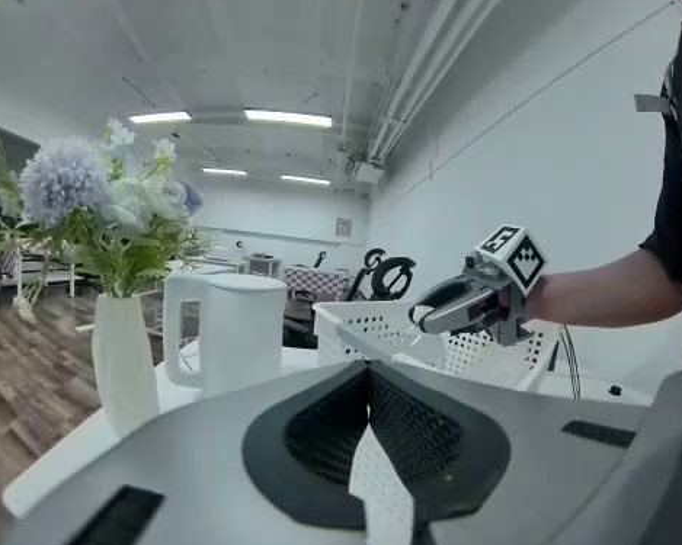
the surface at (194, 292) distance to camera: 1 foot
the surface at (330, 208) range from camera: 20 feet
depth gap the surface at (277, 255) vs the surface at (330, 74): 13 feet
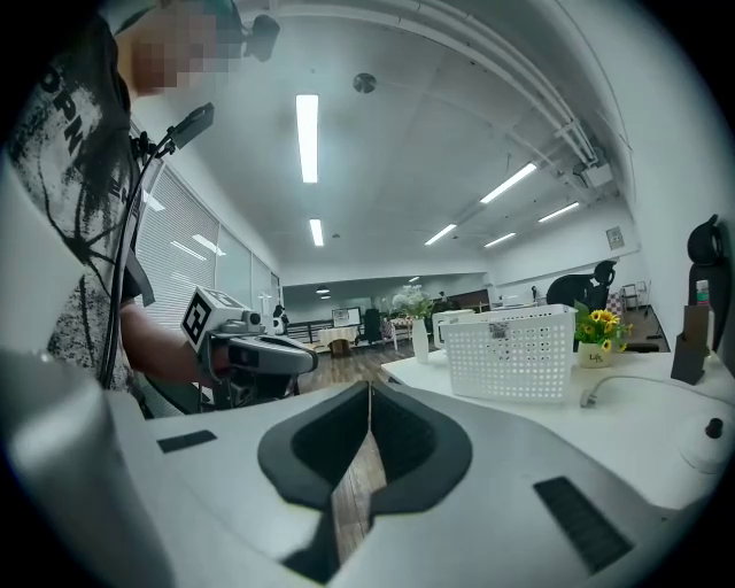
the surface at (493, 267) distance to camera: 19 feet
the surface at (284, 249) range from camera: 16 feet
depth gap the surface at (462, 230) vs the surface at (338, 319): 3 feet
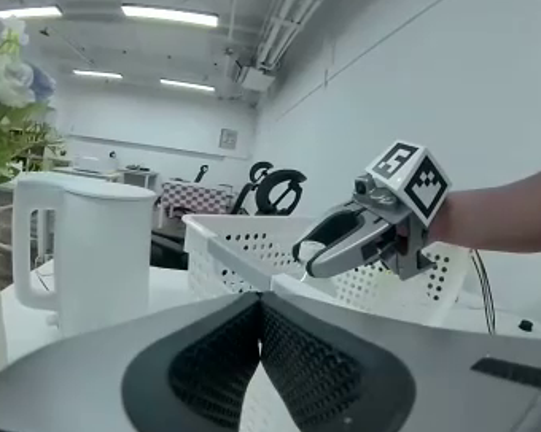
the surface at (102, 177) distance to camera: 9 feet
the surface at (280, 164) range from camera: 12 feet
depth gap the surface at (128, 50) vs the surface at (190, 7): 4 feet
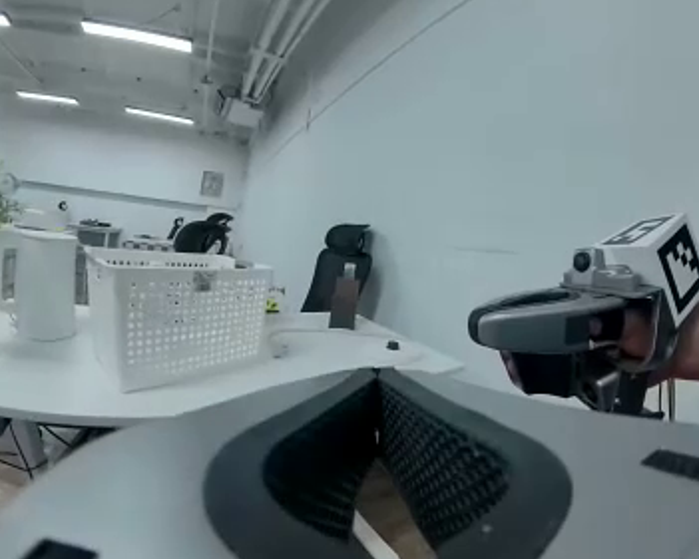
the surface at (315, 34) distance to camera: 9 feet
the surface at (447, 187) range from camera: 4 feet
